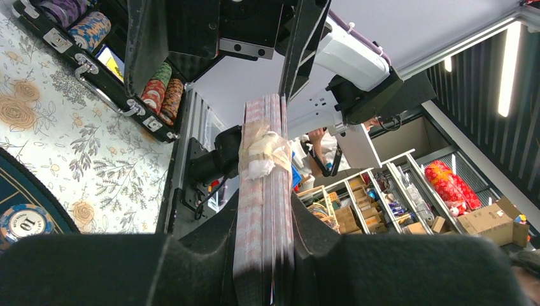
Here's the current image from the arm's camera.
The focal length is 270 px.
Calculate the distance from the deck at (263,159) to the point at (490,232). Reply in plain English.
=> The point at (490,232) lies at a distance from the deck at (263,159) of about 372.6 cm.
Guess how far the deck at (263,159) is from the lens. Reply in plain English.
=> From the viewpoint of this photo, the deck at (263,159) is 10.0 cm away.
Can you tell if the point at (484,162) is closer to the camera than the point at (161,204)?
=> no
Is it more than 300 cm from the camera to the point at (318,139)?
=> no
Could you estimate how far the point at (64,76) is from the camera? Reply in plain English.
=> The depth of the point at (64,76) is 41.2 cm.
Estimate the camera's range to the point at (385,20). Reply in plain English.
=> In this image, the depth of the point at (385,20) is roughly 74.7 cm.
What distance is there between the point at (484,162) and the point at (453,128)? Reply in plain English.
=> Straight-line distance, the point at (484,162) to the point at (453,128): 66.4 cm.
